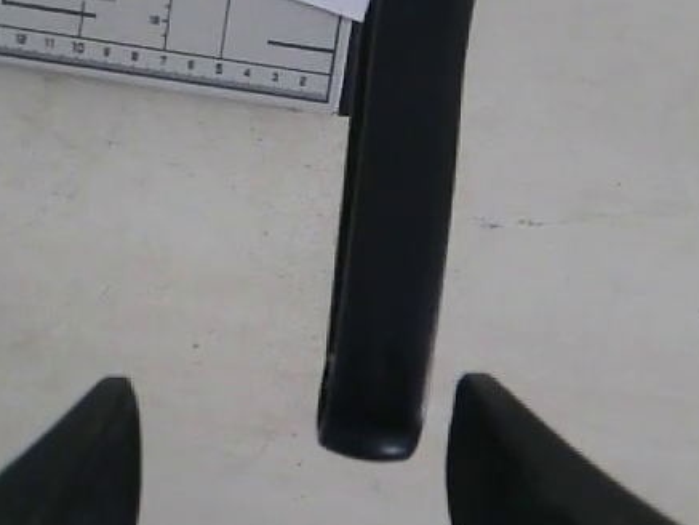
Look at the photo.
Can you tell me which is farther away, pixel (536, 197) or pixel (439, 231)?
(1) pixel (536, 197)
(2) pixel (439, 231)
1
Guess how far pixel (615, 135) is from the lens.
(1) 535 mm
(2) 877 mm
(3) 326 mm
3
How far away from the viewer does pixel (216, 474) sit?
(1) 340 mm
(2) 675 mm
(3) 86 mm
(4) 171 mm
1
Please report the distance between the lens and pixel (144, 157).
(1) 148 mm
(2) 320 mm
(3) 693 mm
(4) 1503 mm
2
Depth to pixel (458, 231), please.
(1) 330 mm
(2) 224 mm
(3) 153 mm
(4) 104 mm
1
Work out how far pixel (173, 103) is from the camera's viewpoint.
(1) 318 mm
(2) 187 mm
1
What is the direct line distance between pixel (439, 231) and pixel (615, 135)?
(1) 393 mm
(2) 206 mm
2
